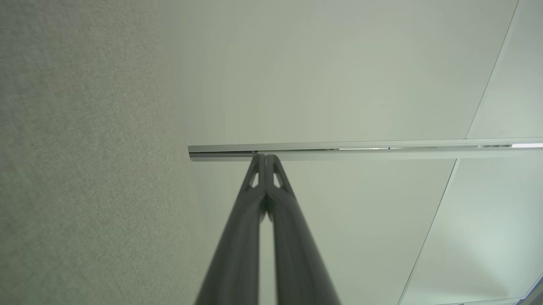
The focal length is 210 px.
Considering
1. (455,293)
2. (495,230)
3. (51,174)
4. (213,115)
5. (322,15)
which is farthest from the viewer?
(455,293)

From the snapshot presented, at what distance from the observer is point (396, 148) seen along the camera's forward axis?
0.77 meters

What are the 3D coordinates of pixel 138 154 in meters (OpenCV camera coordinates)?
(-0.160, 0.011, 0.250)

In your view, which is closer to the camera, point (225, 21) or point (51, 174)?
point (51, 174)

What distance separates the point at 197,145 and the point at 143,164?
1.617 ft

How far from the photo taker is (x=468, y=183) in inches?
32.70

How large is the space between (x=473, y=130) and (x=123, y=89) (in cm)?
102.4

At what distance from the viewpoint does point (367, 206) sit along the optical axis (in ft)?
2.93

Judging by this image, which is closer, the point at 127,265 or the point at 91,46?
the point at 91,46

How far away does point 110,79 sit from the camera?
0.21 meters

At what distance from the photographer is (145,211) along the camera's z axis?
10.06 inches

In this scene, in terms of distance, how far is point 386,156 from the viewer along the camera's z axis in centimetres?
77.2

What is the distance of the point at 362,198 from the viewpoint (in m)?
0.88

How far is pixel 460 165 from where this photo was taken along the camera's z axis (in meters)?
0.80

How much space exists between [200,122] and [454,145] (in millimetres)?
921

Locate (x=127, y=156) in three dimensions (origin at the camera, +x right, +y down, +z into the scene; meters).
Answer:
(-0.159, 0.013, 0.228)

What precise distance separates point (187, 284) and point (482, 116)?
1018mm

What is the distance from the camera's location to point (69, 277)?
0.15 m

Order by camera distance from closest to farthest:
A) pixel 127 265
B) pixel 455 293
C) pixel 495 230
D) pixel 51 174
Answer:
pixel 51 174 < pixel 127 265 < pixel 495 230 < pixel 455 293

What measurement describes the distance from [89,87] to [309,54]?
56.0 cm

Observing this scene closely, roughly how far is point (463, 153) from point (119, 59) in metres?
1.02

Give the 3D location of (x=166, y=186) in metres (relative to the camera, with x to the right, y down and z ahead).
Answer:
(-0.158, 0.061, 0.313)

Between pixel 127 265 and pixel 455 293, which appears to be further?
pixel 455 293
